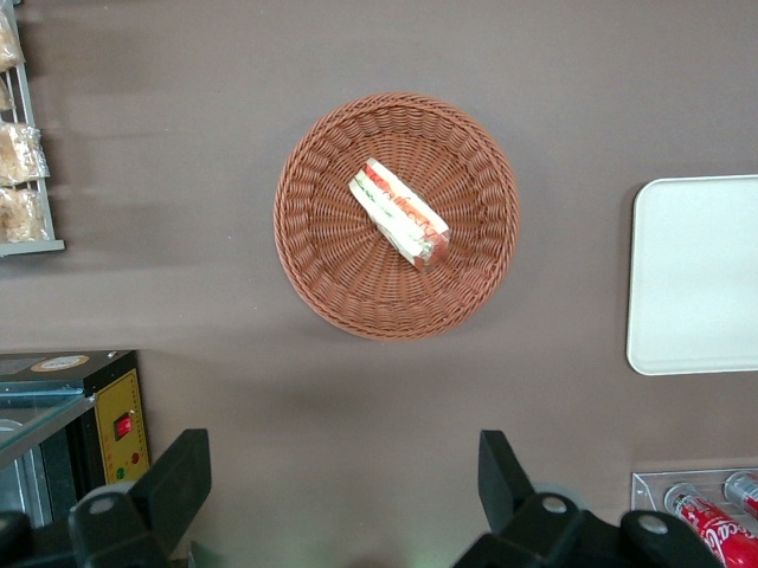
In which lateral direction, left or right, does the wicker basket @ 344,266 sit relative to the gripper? Left
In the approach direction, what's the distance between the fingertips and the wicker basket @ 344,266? Approximately 44.6 cm
